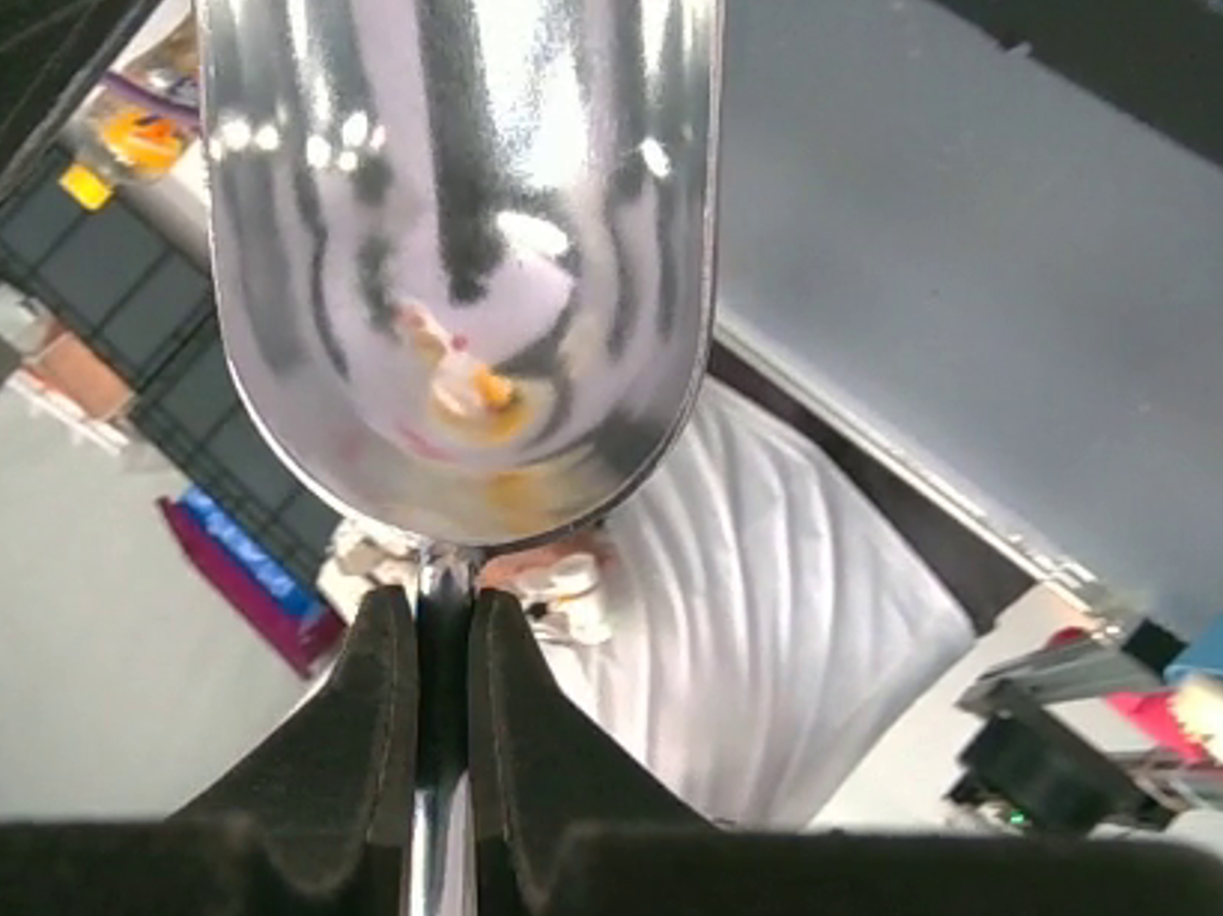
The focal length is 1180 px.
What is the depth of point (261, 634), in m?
2.571
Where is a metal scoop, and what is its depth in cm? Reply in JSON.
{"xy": [466, 37], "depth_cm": 11.5}
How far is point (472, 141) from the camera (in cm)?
11.8
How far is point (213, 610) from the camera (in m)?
2.697
